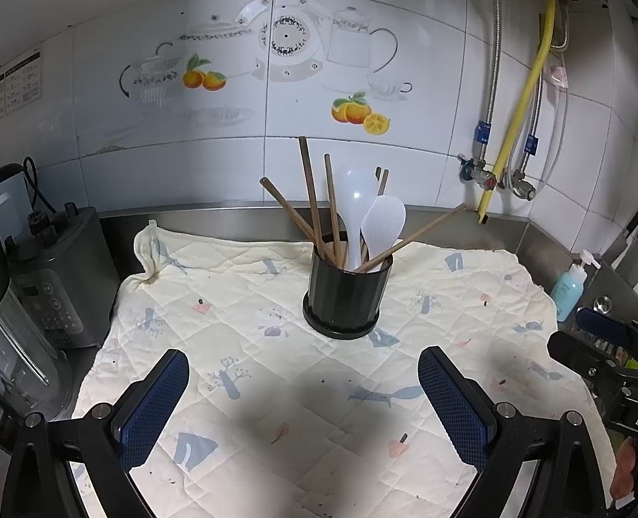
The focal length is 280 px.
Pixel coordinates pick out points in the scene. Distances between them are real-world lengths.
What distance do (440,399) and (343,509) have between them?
0.709 feet

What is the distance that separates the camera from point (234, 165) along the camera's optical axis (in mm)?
414

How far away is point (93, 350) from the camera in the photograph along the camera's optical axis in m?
0.290

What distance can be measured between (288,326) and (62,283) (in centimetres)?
30.8

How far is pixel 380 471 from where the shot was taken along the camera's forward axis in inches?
8.86

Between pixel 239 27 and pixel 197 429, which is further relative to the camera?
pixel 239 27

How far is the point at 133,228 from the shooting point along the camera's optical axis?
0.399 meters

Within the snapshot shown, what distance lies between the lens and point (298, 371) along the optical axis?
32.5 centimetres

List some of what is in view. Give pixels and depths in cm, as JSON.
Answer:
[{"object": "quilted cloth", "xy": [256, 390], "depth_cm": 29.4}, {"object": "black utensil holder", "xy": [346, 296], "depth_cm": 33.8}]

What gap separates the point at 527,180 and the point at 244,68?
2.089 feet

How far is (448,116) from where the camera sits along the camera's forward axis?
1.394ft

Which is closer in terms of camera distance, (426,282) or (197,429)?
(197,429)

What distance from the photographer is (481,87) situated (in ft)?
1.299

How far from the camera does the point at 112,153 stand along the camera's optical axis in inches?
13.68

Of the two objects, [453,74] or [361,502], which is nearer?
[361,502]

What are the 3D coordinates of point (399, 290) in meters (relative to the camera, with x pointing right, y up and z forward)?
(0.139, -0.053, 0.474)

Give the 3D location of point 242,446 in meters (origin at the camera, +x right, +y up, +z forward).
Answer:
(-0.075, -0.190, 0.234)

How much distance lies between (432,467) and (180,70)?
597 millimetres
